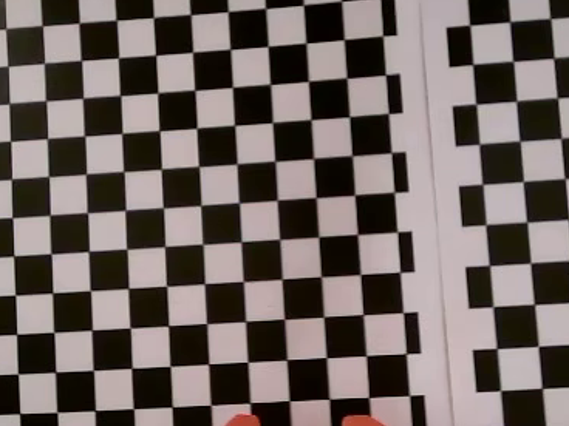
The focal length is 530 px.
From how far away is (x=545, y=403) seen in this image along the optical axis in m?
0.109

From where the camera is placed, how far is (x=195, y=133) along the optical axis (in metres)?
0.113

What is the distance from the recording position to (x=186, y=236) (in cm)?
11.4

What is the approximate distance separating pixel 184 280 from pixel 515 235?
6.9 centimetres

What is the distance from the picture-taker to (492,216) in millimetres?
107

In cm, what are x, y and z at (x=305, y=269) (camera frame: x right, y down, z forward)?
(0.4, 1.2, 11.2)

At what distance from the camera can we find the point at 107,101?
114 mm

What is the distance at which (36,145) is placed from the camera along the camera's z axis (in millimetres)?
116

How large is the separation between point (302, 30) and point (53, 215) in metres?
0.065

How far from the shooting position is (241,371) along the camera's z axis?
115 mm

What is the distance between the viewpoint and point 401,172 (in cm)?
10.9

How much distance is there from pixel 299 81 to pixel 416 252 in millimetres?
43

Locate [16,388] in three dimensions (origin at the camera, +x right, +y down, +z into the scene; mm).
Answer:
(-55, 36, 120)

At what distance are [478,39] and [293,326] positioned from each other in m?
0.070

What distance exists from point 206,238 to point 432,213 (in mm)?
47

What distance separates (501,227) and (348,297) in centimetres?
3.4

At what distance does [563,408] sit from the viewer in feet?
0.355

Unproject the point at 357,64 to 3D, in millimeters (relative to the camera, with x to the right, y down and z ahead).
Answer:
(15, -31, 108)
